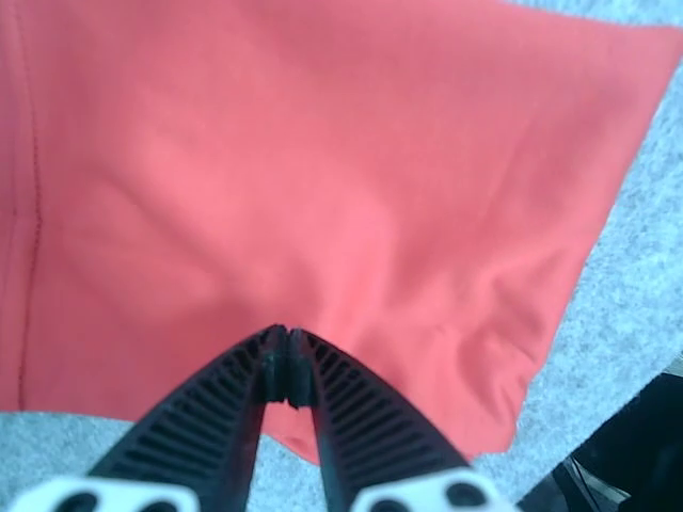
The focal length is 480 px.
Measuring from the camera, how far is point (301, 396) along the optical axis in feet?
0.377

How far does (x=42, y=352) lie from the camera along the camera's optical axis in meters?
0.177

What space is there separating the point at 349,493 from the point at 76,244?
13.5cm

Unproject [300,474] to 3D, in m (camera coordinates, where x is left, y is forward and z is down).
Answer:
(0.014, 0.202, 0.093)

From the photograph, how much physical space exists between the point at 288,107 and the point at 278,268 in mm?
55

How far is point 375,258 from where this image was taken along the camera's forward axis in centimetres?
17.2

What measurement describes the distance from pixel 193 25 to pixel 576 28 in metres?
0.114

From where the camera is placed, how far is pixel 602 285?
0.571 feet

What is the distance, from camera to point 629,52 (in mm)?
148

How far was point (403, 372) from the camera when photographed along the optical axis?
185mm

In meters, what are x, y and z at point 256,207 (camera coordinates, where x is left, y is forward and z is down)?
(0.026, 0.163, -0.015)

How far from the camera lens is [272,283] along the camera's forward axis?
0.172 metres

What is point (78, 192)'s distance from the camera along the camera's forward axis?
162mm

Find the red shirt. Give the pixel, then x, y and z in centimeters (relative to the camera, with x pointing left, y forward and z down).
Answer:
[321,160], at (0.4, 15.9, -3.0)

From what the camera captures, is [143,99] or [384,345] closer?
[143,99]

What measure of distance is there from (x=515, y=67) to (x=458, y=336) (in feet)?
0.310

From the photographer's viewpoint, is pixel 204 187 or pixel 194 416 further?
pixel 204 187

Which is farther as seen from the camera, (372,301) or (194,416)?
(372,301)
